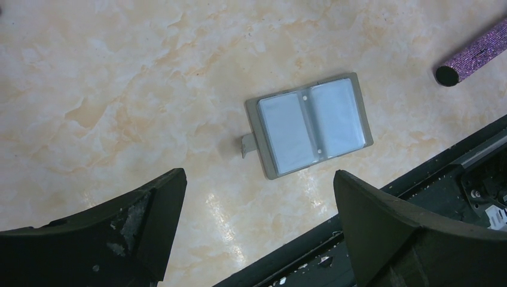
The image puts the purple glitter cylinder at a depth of 38.0 cm.
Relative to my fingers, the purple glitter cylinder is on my right.
